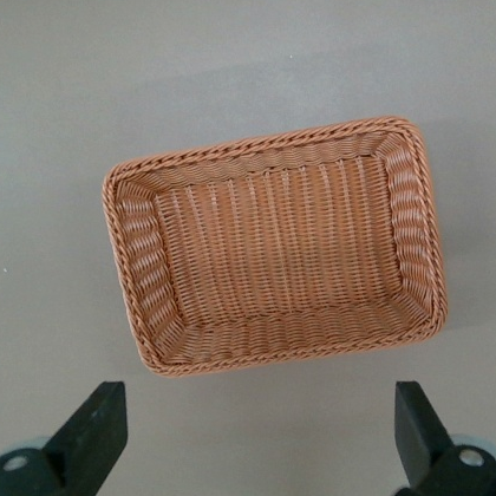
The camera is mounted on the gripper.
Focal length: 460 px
Measured left/right from the fingertips, the brown basket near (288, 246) sits 7 millimeters to the right.
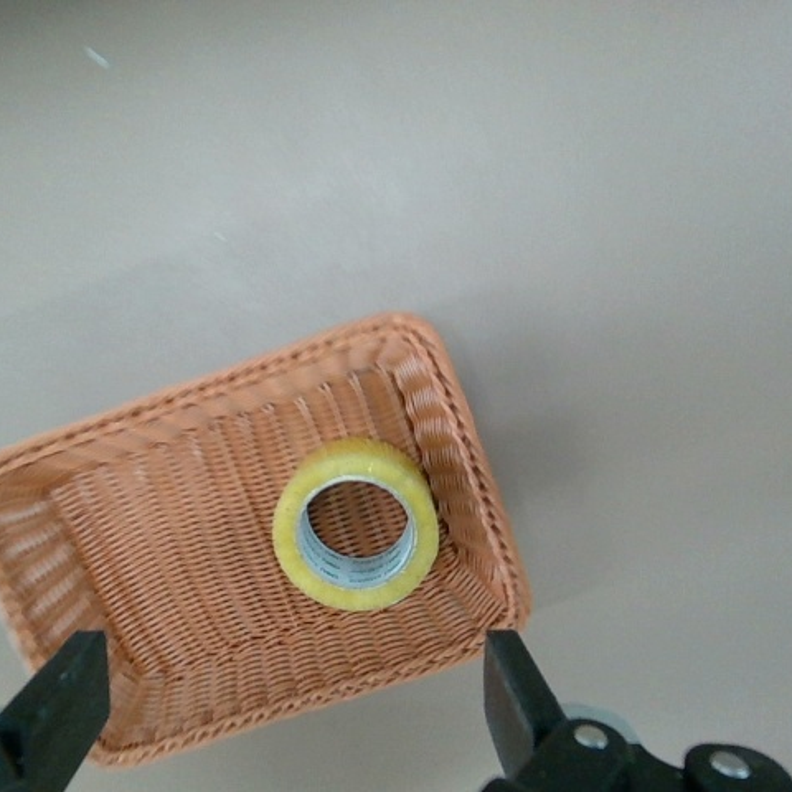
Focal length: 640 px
Measured left/right from the fingertips, the brown basket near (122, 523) sits 152 millimeters to the left.
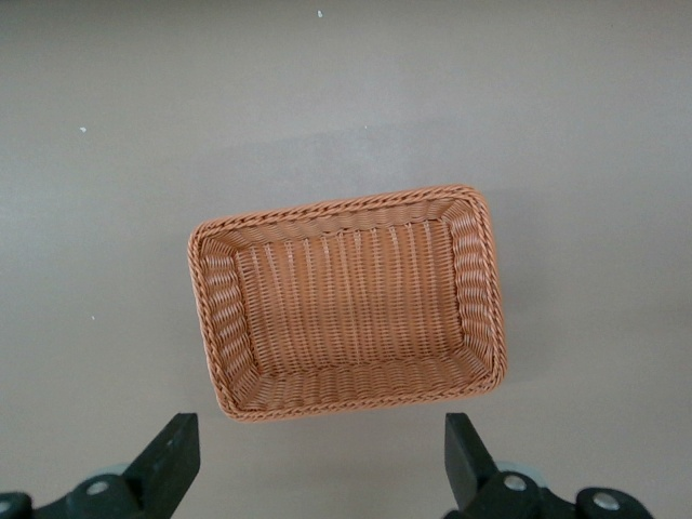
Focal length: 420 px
Measured left/right from the fingertips, the brown basket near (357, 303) sits 20 millimeters to the right.
